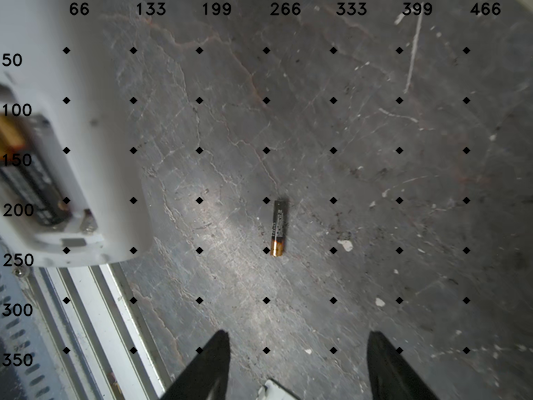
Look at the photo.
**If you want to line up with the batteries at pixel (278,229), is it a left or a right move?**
left

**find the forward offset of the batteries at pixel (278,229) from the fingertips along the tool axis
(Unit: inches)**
~4.1 inches

